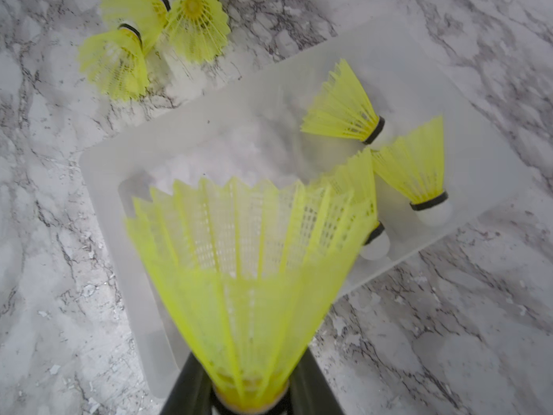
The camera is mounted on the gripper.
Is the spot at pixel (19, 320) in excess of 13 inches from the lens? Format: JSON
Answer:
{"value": false}
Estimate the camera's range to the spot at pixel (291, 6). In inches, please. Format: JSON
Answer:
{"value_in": 12.3}
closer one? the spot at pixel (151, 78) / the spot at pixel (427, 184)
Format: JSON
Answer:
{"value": "spot at pixel (427, 184)"}
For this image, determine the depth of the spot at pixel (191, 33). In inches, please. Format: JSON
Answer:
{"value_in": 10.8}
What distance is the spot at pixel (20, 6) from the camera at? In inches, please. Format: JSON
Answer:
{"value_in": 11.2}
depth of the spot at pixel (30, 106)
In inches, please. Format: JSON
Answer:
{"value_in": 9.7}
